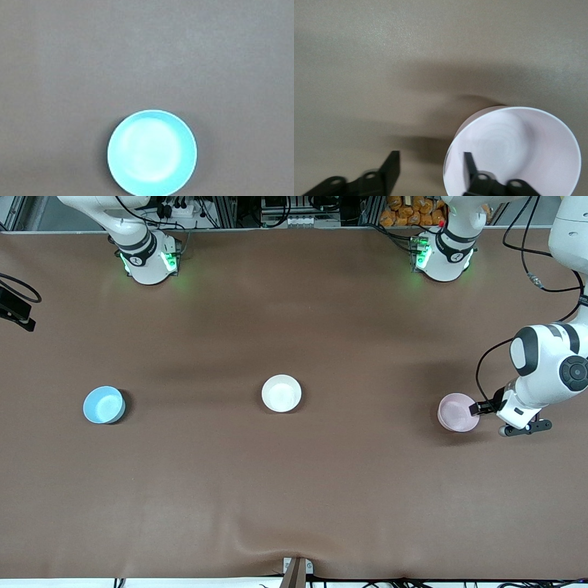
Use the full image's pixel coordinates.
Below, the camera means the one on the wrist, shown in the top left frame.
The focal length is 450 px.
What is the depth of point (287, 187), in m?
0.653
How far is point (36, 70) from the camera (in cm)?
62.4
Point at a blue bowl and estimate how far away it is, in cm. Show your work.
Position in the image: (152, 154)
Edge pixels: (107, 154), (197, 154)
Size in the image = 197 - 107 = 90 px
Real size ~ 12.5 cm
Distance = focal length * real size / size in the image = 450 * 12.5 / 90 = 62.5 cm
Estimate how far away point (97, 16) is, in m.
0.614
